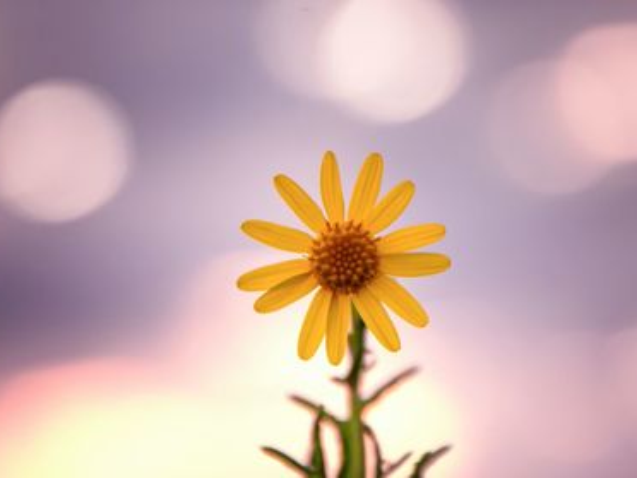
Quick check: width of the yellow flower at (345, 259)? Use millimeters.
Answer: 24 millimeters.
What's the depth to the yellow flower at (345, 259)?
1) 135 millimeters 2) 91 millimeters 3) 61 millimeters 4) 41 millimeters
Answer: 1
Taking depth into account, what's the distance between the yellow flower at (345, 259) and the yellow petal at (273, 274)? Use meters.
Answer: 0.009 meters.
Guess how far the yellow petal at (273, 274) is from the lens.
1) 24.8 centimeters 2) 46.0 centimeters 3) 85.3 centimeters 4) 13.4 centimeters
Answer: 4
